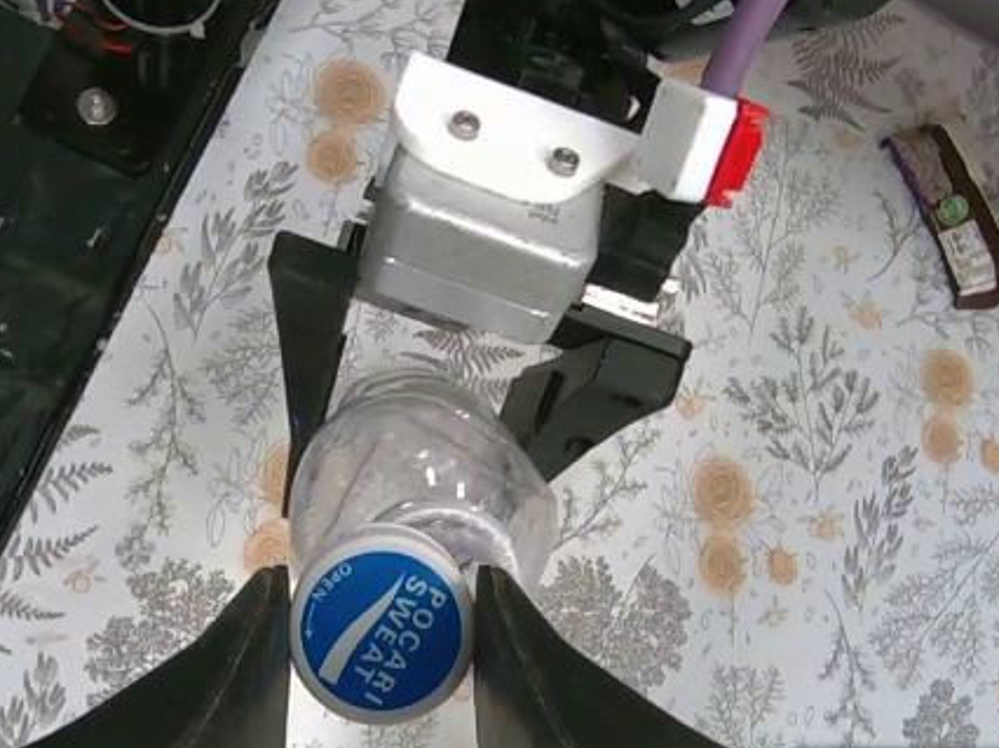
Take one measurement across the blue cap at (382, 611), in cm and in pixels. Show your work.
True size ~ 3.0 cm
Opposite edges: (382, 526), (382, 723)
Size in pixels = 723 - 526 = 197 px
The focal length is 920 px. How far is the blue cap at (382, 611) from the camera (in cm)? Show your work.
Depth = focal length * true size / size in pixels = 920 * 3.0 / 197 = 14.0 cm
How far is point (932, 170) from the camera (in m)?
0.577
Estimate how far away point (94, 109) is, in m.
0.465
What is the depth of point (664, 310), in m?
0.531
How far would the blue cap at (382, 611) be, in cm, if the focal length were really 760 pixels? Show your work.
Depth = focal length * true size / size in pixels = 760 * 3.0 / 197 = 11.6 cm
